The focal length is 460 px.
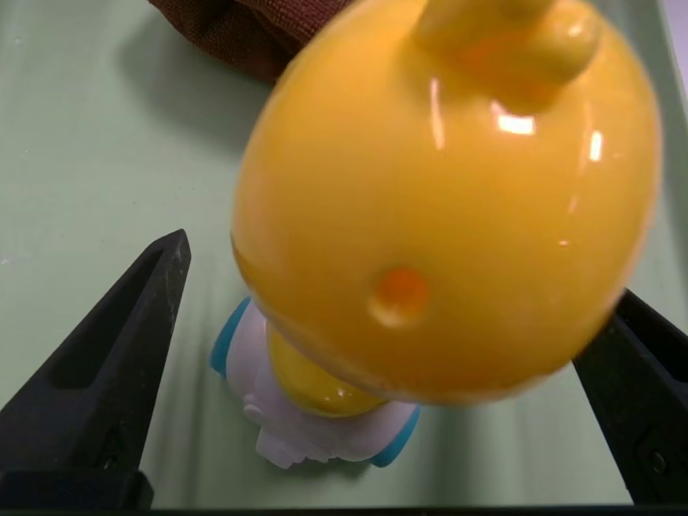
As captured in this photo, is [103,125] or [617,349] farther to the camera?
[103,125]

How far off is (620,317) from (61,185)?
167 mm

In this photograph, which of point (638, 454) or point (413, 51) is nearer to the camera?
point (413, 51)

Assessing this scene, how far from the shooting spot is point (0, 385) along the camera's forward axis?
131 mm

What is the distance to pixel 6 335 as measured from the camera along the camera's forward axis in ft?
0.45

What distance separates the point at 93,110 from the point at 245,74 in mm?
57

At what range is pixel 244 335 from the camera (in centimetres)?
11.2

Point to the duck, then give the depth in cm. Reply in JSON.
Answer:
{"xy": [443, 201], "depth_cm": 4.5}

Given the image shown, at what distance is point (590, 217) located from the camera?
0.05 meters

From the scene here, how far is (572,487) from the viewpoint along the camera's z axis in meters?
0.14

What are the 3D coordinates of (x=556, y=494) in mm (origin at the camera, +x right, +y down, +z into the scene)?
(63, 71, 139)

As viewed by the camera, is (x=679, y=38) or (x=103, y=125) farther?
(x=679, y=38)

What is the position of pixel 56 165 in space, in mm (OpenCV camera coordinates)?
(-99, -32, 155)

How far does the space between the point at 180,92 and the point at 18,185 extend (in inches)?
2.53

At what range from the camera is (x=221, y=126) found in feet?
0.55

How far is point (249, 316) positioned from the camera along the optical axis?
0.12 m

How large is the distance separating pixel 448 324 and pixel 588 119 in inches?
0.98

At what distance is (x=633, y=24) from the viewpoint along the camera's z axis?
20.6 cm
